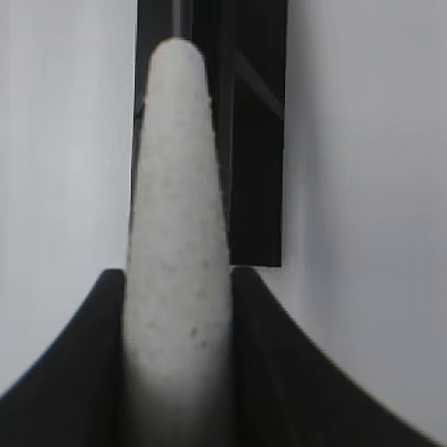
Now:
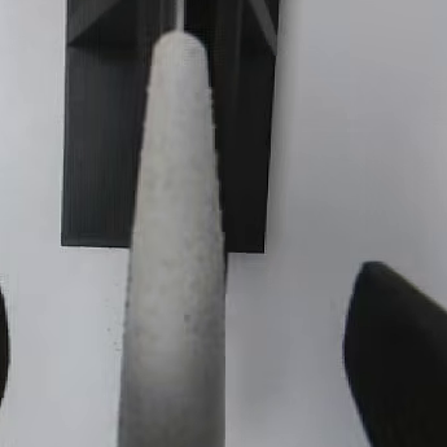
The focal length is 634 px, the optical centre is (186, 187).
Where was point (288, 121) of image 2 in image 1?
[297, 166]
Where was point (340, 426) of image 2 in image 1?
hidden
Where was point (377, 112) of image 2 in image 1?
[365, 158]
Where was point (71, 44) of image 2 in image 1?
[137, 114]
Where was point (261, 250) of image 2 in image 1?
[279, 263]
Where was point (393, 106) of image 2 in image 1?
[377, 154]
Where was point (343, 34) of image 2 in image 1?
[336, 101]
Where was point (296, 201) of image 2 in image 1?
[306, 227]
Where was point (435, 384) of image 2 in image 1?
on the gripper
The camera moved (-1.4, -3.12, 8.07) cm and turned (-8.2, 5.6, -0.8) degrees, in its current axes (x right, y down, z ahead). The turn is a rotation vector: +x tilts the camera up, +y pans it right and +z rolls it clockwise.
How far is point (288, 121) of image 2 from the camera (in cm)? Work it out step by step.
Same point in image 1: (297, 166)
Lens distortion: small
Without the rotation = (297, 166) rotated by (8.2, -5.6, 0.8) degrees = (236, 76)
Parallax in x = 236 - 288 = -52 px
Pixels from centre = 236 - 186 = 50 px
Depth = (focal length * move right - pixels from centre * move ahead) / parallax = (634 * (-1.4) - 50 * 8.07) / (-52) = (-887.6 - 403.5) / (-52) = -1291.1 / (-52) = 24.8 cm
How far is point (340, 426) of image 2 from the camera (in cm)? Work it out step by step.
Same point in image 1: hidden, so can't triangulate
Depth by eye: about 26.2 cm
